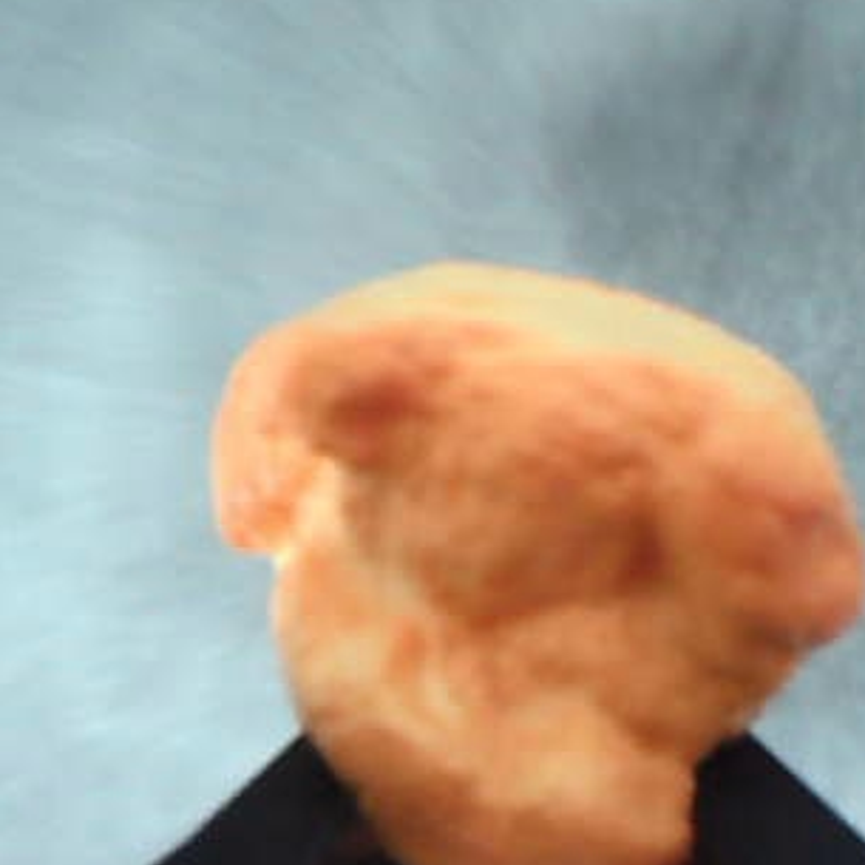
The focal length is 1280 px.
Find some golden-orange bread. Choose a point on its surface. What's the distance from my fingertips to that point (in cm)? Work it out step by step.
Where the fingertips would meet: at (526, 692), depth ~ 12.3 cm
Golden-orange bread: at (545, 509), depth ~ 8.3 cm
Ahead = object depth - fingertip depth = 8.3 - 12.3 = -4.0 cm
Right of the fingertips ~ 0.1 cm
Down from the fingertips ~ -2.2 cm
Straight-line distance = sqrt(ahead**2 + right**2 + down**2) = sqrt((-4.0)**2 + 0.1**2 + (-2.2)**2) = 4.6 cm
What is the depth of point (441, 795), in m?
0.08
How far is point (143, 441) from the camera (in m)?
0.18
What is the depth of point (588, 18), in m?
0.16
